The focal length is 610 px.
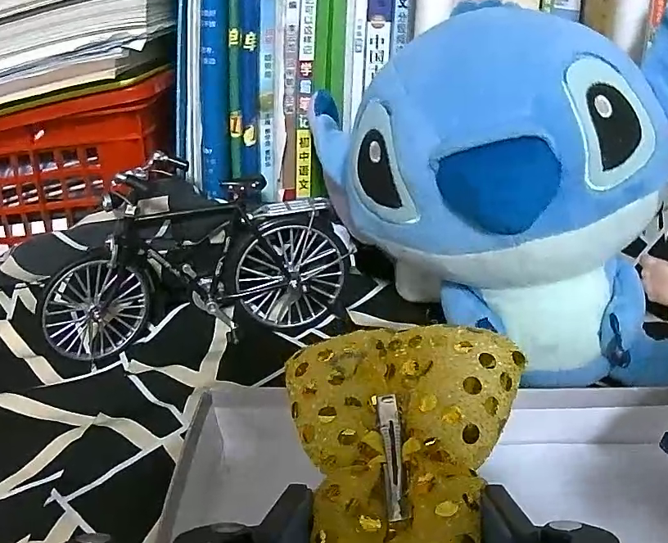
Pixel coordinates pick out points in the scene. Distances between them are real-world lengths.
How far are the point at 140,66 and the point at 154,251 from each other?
10.1 centimetres

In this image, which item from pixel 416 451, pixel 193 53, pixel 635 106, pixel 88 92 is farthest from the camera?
pixel 193 53

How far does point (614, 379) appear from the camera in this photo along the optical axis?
26.9cm

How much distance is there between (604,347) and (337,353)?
5.91 inches

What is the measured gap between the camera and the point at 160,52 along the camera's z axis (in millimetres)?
321

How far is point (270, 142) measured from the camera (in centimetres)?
34.9

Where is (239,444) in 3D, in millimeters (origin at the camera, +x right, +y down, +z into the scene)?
(-43, 75, 261)

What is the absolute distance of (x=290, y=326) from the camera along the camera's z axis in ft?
1.172

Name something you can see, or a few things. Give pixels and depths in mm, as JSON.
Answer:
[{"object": "blue plush", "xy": [526, 182], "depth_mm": 221}, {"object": "metal clip", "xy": [391, 460], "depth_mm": 143}]

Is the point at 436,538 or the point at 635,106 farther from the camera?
the point at 635,106

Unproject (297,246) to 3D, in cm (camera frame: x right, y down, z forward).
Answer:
(-2.0, -1.4, 34.1)

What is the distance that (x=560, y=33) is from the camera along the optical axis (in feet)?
0.743

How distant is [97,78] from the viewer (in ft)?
0.925

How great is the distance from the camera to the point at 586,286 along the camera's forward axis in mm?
261

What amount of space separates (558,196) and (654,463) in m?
0.132

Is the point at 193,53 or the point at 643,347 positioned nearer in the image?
the point at 643,347

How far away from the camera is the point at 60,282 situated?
29.9cm

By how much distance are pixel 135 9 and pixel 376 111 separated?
0.141 m
